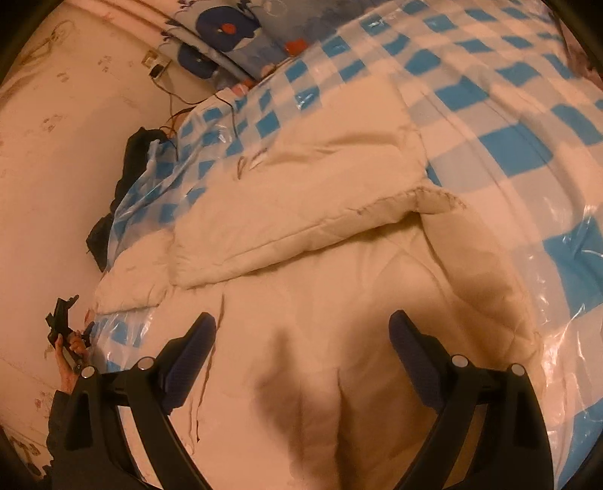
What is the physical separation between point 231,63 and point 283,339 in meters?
0.913

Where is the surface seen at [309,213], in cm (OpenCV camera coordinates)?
(0.5, -3.1, 18.3)

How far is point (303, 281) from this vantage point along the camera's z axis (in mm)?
197

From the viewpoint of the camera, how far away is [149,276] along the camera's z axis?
419mm

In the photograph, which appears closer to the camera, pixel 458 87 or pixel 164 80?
pixel 458 87

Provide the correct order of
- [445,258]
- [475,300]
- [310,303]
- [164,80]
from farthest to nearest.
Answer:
1. [164,80]
2. [310,303]
3. [445,258]
4. [475,300]

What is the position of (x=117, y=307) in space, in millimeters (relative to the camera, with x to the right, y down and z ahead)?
(-486, 143, 449)

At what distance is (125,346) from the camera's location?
408mm

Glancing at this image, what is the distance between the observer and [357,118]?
198 mm

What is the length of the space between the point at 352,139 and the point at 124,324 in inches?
24.27

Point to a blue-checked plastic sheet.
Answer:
(509, 124)

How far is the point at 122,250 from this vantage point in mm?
552

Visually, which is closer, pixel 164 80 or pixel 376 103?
pixel 376 103

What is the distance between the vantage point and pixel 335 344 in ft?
0.482

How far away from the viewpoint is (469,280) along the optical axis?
0.318 feet

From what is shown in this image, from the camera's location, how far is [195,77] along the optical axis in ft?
2.385

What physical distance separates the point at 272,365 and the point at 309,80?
0.514m

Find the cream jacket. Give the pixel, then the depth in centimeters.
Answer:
(302,264), 20.6 centimeters

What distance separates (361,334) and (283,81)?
1.838 ft
